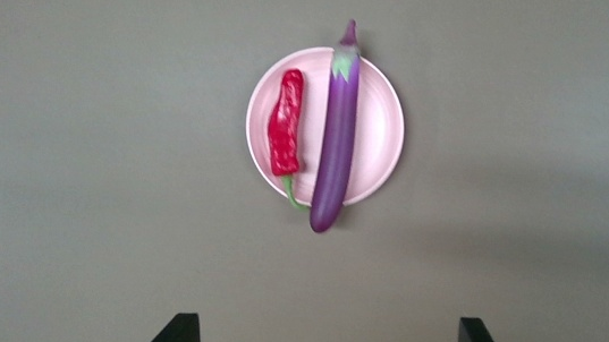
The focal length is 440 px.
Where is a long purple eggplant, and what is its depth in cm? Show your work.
Position in the image: (339, 127)
Edge pixels: (325, 230), (354, 22)
Span in pixels = √((354 − 325)² + (230 − 22)²) = 210 px
Actual span ≈ 25.1 cm
Depth = focal length × actual span ÷ span in pixels = 440 × 25.1 ÷ 210 = 52.6 cm
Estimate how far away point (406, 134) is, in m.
0.567
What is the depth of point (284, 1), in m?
0.567
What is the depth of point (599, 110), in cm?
54.2
